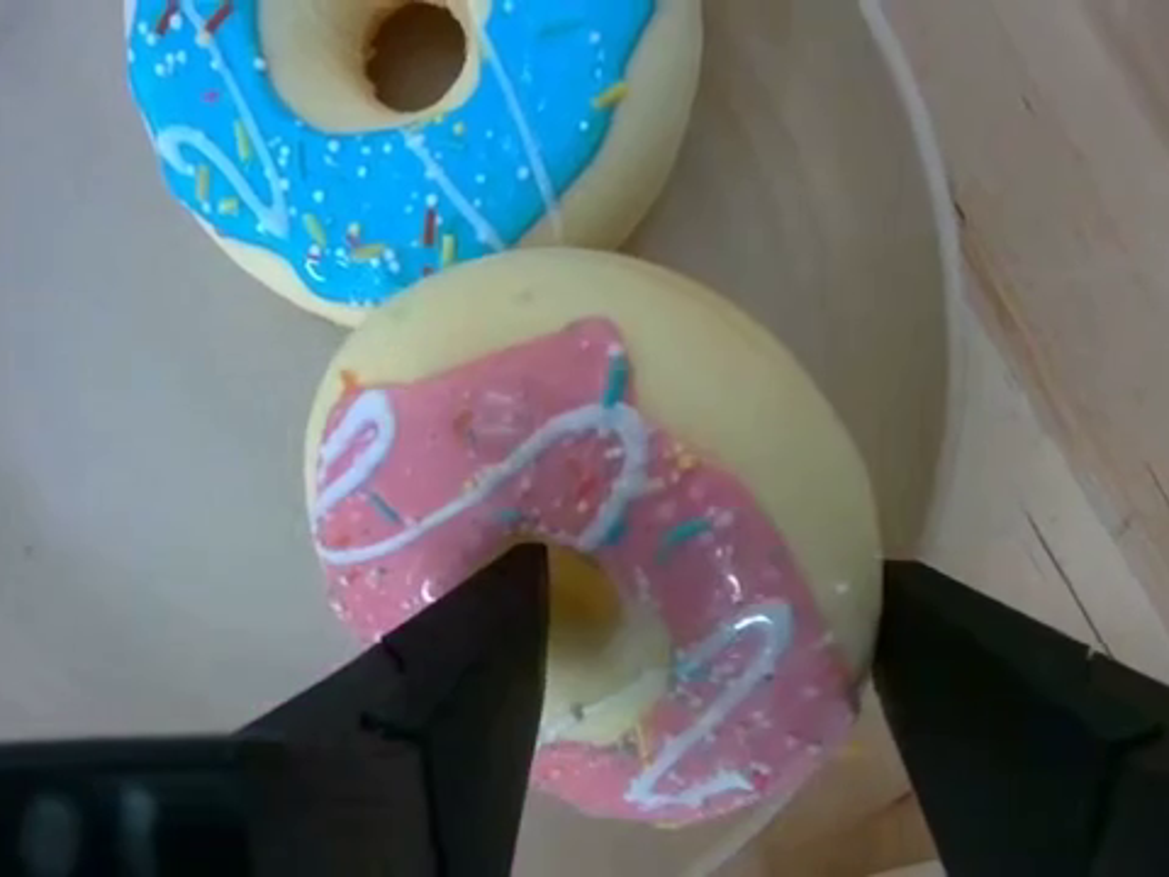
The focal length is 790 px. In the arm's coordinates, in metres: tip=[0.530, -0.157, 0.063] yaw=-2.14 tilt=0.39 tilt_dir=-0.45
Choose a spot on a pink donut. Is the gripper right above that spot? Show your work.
Pink donut: at (483, 454)
Going straight down, the gripper lands at: (717, 583)
Error right in the image ≈ -0.027 m
Error up in the image ≈ 0.017 m
Image right, in the arm's axes = (cos(yaw), sin(yaw)) = (cos(-2.14), sin(-2.14)) = (-0.539, -0.842)
Image up, in the arm's axes = (-sin(yaw), cos(yaw)) = (0.842, -0.539)
Move = error right · image right + error up · image up = -0.027 · (-0.539, -0.842) + 0.017 · (0.842, -0.539) = (0.029, 0.014) m
New position = tip + move = (0.530, -0.157) + (0.029, 0.014) = (0.559, -0.143) m
Distance to move = √(0.029² + 0.014²) = 0.032 m
Lined up (within 0.02 m)? 0.032 ≥ 0.02, so no
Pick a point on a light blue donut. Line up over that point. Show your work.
Light blue donut: at (381, 205)
Going straight down, the gripper lands at: (717, 583)
Error right in the image ≈ -0.045 m
Error up in the image ≈ 0.052 m
Image right, in the arm's axes = (cos(yaw), sin(yaw)) = (cos(-2.14), sin(-2.14)) = (-0.539, -0.842)
Image up, in the arm's axes = (-sin(yaw), cos(yaw)) = (0.842, -0.539)
Move = error right · image right + error up · image up = -0.045 · (-0.539, -0.842) + 0.052 · (0.842, -0.539) = (0.068, 0.010) m
New position = tip + move = (0.530, -0.157) + (0.068, 0.010) = (0.598, -0.147) m
Distance to move = √(0.068² + 0.010²) = 0.069 m
Lined up to begin with (within 0.02 m)? 0.069 ≥ 0.02, so no
